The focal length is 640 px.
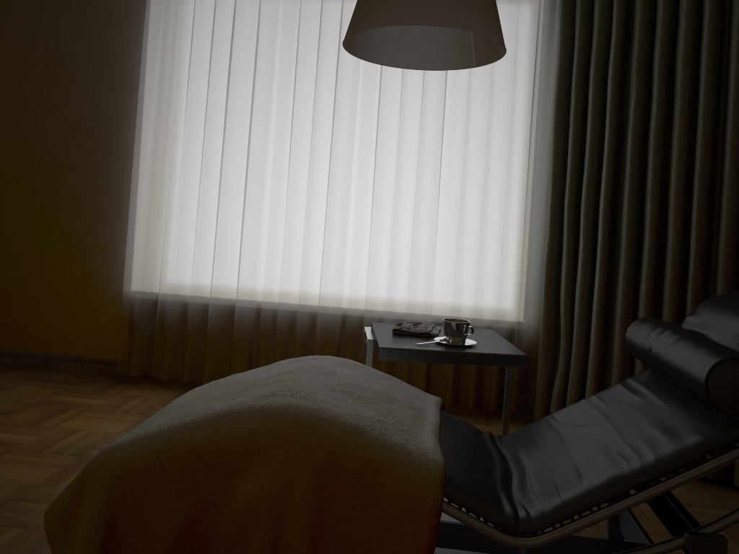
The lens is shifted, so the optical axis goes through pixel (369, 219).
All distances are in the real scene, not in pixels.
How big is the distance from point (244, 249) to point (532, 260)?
1.45 m

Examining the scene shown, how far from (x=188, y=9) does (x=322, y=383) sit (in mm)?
2423

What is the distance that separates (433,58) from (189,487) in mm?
1370

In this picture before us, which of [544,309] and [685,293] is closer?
[685,293]

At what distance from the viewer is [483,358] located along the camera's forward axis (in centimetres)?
211

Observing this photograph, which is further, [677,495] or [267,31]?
[267,31]

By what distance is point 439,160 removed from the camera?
316cm

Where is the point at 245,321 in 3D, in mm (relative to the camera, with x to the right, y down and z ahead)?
(-632, 519, 3253)

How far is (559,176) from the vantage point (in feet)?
9.86

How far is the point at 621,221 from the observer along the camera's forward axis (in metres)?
2.79

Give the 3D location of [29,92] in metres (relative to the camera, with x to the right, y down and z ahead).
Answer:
(-1.87, -0.70, 3.51)

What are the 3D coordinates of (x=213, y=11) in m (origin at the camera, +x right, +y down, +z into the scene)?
(-0.82, -1.09, 3.33)

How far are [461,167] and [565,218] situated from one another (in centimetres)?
56

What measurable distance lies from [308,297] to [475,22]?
197cm

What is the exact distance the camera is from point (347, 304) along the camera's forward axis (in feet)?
10.7

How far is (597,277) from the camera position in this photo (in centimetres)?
277

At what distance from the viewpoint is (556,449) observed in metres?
1.63

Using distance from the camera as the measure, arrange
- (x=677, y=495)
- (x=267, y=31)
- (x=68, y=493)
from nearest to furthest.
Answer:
(x=68, y=493) < (x=677, y=495) < (x=267, y=31)

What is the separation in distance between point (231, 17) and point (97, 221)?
51.6 inches

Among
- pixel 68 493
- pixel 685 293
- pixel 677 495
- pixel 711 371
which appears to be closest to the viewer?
pixel 711 371

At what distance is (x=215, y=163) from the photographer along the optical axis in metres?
3.32

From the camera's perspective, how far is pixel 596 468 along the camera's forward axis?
55.8 inches

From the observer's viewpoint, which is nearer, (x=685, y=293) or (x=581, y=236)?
(x=685, y=293)
